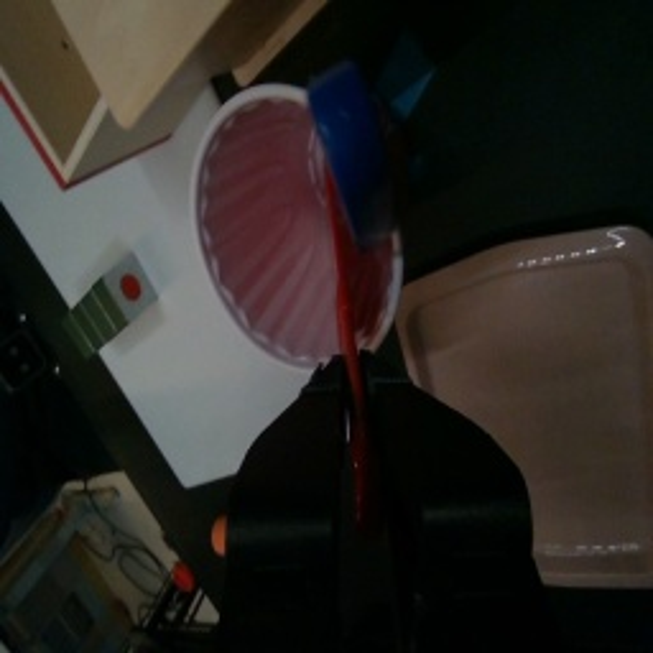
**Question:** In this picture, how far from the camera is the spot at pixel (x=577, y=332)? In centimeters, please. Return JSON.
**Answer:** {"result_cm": 24.0}

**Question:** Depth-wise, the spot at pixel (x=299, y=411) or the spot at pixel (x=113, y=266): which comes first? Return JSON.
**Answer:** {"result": "spot at pixel (x=299, y=411)"}

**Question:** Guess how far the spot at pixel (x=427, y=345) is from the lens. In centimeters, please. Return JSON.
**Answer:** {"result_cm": 28.3}

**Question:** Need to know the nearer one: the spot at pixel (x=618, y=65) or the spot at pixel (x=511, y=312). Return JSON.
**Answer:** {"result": "spot at pixel (x=618, y=65)"}

